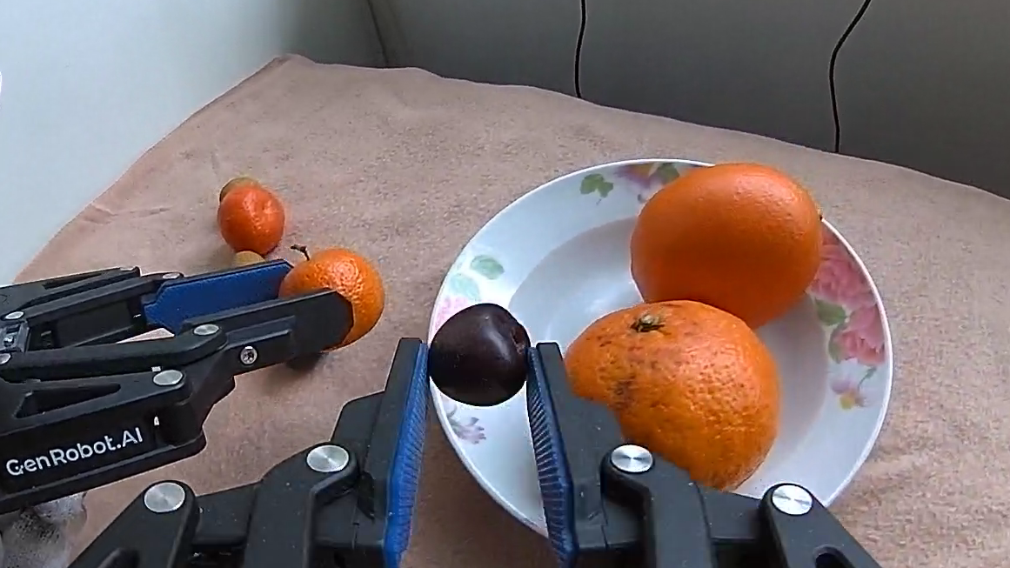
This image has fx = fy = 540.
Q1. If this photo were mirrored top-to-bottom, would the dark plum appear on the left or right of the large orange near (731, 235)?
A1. left

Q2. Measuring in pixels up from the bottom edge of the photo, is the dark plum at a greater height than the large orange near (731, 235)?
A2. no

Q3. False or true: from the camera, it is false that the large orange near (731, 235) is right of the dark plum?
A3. false

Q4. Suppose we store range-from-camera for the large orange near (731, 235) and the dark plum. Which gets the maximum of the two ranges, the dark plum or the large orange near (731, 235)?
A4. the large orange

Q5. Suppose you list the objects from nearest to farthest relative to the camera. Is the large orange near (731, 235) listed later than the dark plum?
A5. yes

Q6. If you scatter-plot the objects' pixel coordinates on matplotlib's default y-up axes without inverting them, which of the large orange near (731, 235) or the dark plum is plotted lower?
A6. the large orange

